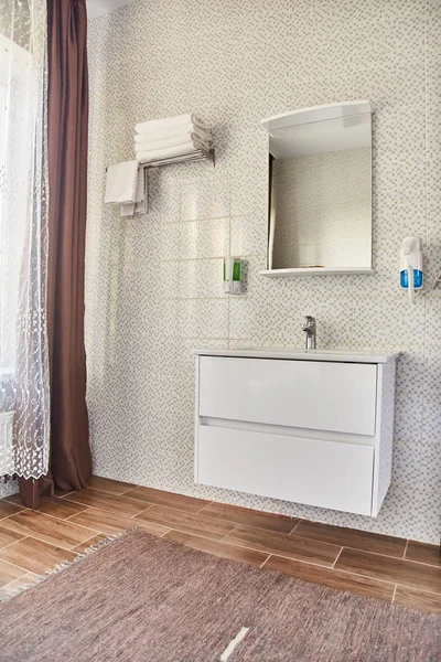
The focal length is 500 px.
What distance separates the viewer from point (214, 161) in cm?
256

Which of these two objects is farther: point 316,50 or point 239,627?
point 316,50

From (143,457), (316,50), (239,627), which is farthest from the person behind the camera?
(143,457)

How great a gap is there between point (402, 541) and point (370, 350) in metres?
0.81

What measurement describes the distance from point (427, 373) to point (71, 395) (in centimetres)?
175

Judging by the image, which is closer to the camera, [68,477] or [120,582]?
[120,582]

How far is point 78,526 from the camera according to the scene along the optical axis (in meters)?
2.16

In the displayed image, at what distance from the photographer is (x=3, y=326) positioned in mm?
2211

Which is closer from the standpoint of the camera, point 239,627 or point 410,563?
point 239,627

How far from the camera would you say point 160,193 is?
2.72m

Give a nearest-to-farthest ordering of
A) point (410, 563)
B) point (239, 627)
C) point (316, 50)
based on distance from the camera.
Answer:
point (239, 627) → point (410, 563) → point (316, 50)

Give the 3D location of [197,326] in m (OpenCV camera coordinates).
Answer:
(-0.12, -0.03, 2.58)

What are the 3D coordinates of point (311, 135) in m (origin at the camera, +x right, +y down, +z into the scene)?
(0.42, -0.90, 2.27)

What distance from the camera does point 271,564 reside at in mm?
1852

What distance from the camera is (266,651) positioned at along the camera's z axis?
1.34 m

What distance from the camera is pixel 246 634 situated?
1.40 m

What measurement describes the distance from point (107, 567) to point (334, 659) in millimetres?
852

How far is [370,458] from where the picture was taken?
1.73 meters

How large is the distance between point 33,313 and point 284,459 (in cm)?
131

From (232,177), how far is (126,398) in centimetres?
133

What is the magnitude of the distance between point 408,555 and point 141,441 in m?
1.44

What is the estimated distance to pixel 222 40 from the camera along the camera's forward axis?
2.55 m

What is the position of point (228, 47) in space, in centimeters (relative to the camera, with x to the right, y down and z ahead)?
(4, -145, 254)
